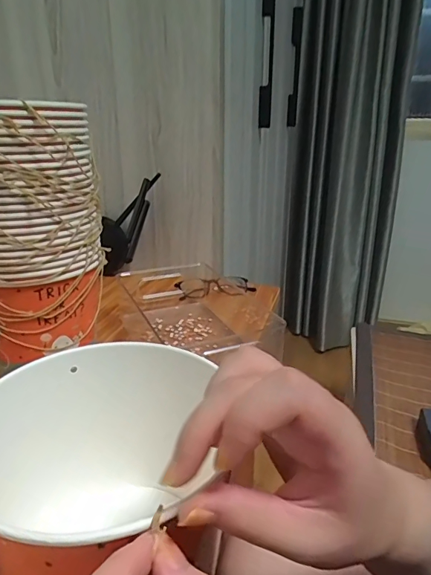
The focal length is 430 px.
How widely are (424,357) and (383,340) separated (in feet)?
0.394

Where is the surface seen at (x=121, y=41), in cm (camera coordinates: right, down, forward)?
(-16.5, -43.2, 74.8)

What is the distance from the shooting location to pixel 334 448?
171mm

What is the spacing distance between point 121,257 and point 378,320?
5.536 feet

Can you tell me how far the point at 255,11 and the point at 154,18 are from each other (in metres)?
0.341

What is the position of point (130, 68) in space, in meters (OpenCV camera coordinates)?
(-0.151, -0.387, 0.754)

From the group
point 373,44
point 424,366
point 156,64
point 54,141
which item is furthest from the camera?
point 373,44

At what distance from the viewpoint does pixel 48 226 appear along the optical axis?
0.446m

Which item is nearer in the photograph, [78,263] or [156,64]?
[78,263]

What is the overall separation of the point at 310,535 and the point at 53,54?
0.862m

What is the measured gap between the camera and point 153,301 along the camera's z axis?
714 mm

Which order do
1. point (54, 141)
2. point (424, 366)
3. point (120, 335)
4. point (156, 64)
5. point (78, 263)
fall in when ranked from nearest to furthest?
point (54, 141), point (78, 263), point (120, 335), point (156, 64), point (424, 366)

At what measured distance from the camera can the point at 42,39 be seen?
766 mm

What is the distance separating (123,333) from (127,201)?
0.320 meters

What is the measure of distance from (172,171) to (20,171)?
41.9 cm

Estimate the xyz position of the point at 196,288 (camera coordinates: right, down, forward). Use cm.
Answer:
(-3.4, 0.2, 77.5)

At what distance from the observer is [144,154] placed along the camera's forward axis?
0.804 meters

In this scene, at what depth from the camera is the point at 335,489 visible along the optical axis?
178 mm

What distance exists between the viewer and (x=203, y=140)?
0.758 meters

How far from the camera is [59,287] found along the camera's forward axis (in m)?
0.478

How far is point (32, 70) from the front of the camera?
2.561 feet

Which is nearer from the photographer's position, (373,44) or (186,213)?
(186,213)

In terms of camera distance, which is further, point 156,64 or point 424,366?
point 424,366
